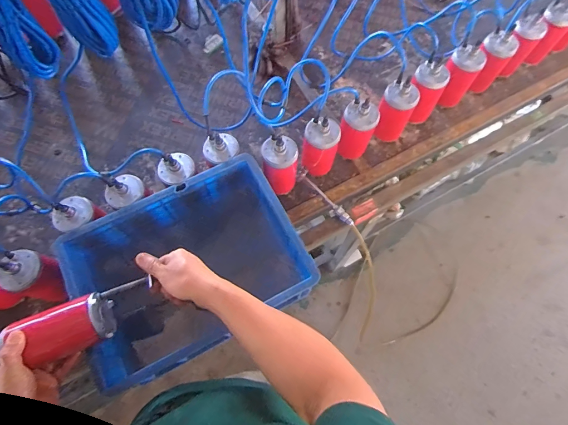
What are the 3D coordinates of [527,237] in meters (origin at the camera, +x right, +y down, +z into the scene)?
(1.074, 0.109, 1.499)

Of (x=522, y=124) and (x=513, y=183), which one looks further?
(x=513, y=183)

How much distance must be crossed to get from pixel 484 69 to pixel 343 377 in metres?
0.86

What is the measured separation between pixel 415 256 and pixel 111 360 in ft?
4.33

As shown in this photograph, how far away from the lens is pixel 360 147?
31.83 inches

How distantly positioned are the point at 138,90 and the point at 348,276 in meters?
1.06

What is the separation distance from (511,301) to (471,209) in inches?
16.72

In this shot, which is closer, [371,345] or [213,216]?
[213,216]

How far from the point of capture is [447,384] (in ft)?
4.39

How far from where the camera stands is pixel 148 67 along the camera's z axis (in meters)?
0.97

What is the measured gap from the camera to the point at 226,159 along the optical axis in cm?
69.2

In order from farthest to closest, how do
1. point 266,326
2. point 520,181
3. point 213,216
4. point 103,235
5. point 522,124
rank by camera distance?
1. point 520,181
2. point 522,124
3. point 213,216
4. point 103,235
5. point 266,326

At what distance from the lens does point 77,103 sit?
0.88 m

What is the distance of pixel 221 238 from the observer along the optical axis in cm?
81.7

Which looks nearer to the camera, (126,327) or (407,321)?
(126,327)

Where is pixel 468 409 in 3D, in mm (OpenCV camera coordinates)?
(718, 768, 1326)

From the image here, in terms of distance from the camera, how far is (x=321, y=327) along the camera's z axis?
55.70 inches

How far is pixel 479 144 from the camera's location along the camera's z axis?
33.84 inches

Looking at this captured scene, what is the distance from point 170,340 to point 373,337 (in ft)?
3.25

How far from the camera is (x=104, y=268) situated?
703 millimetres

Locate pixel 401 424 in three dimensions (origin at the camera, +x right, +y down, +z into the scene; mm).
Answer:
(434, 786, 1258)

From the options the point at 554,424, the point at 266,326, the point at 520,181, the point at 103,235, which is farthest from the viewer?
the point at 520,181

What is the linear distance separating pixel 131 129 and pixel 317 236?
53.5cm
